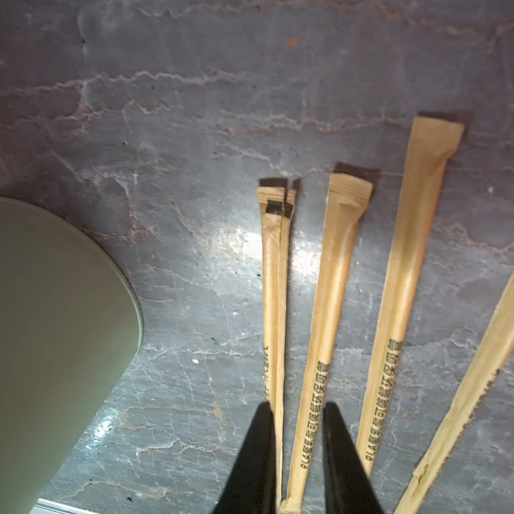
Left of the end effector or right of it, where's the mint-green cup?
I'm going with left.
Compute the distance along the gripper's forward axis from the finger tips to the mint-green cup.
2.0 centimeters ahead.
